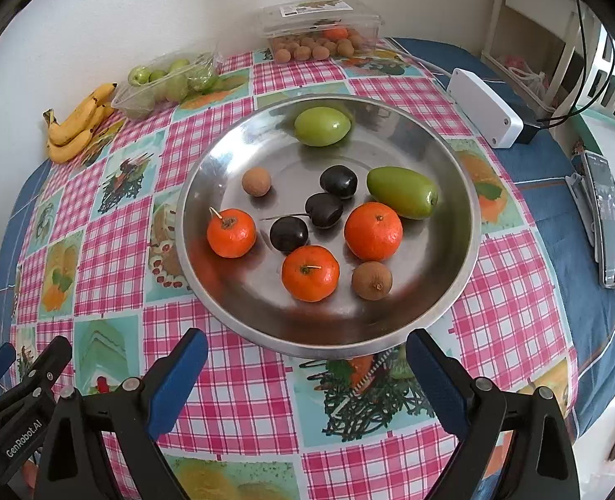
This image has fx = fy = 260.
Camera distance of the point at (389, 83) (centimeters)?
It's about 27.0cm away.
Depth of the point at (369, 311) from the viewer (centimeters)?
The camera is 16.4cm from the point at (369, 311).
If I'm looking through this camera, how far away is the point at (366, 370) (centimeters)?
The depth is 15.2cm.
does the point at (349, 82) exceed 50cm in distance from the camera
No.
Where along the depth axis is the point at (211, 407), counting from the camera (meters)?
Its depth is about 0.148m.
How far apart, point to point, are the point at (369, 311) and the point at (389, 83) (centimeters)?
Roughly 28.8cm in a straight line.
